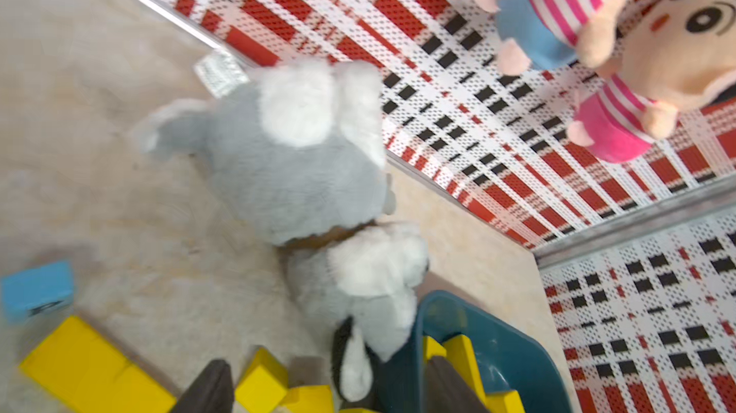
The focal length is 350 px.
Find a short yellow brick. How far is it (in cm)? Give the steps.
Position in the image: (260, 391)
Endpoints: (245, 370), (280, 401)
Size in the image = sqrt((280 - 245)^2 + (401 - 370)^2) = 47 px
Actual size: about 3.2 cm
Distance from the camera = focal length * actual size / size in the image = 350 * 3.2 / 47 = 23.8 cm
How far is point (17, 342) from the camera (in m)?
0.187
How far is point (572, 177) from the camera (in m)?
0.586
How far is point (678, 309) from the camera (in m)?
0.557
